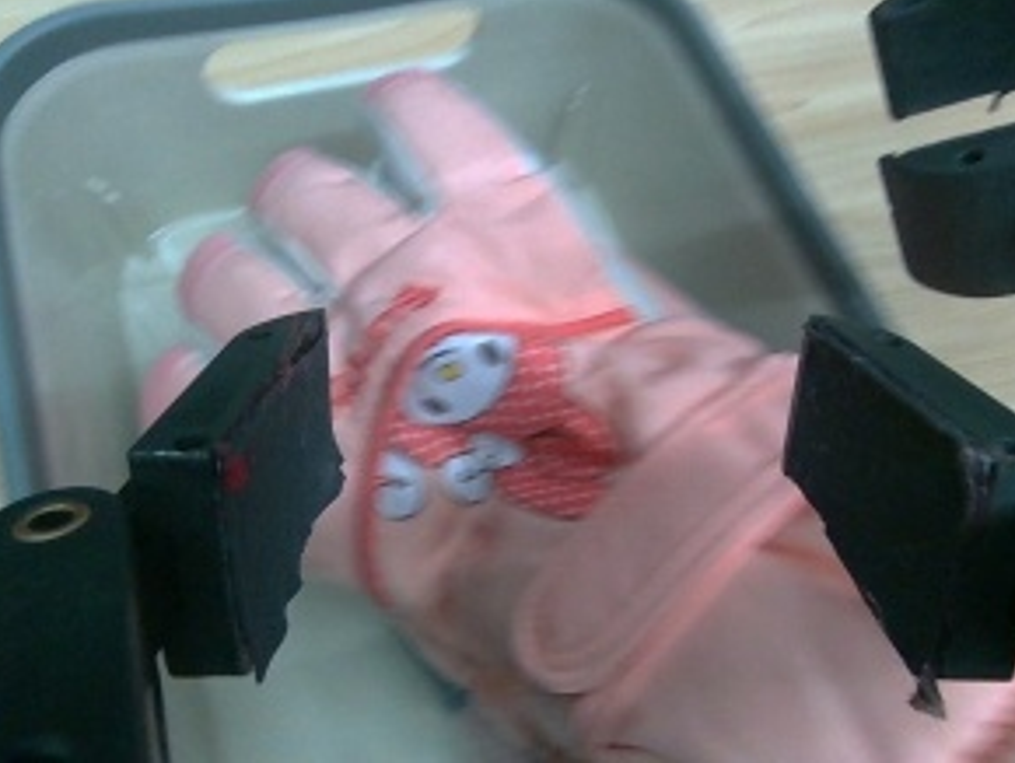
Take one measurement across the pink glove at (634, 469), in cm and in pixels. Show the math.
Actual span ≈ 8.5 cm
Endpoints: (457, 680), (744, 340)
Span in the image = √((744 - 457)² + (680 - 340)²) = 445 px
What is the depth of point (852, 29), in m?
0.372
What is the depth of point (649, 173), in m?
0.257
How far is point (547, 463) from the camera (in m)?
0.138
